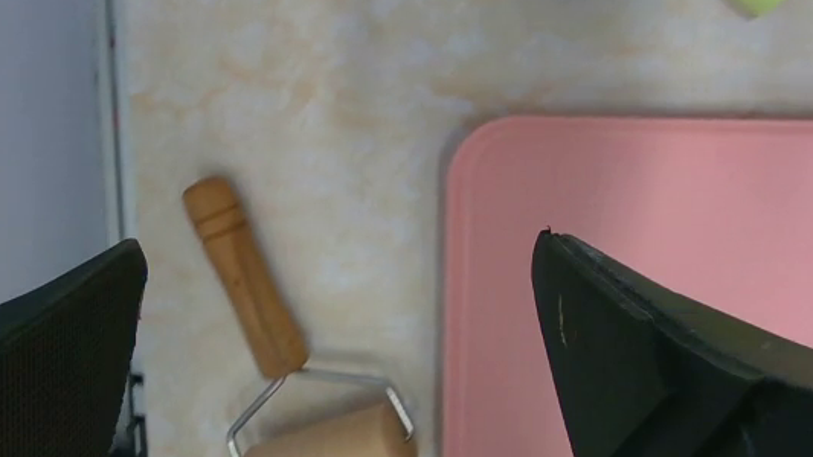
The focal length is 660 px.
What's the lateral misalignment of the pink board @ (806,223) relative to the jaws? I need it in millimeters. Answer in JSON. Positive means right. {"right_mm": 201}
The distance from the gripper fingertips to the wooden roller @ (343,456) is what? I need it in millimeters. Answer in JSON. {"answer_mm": 231}
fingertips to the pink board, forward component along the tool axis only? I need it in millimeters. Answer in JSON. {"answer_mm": 85}
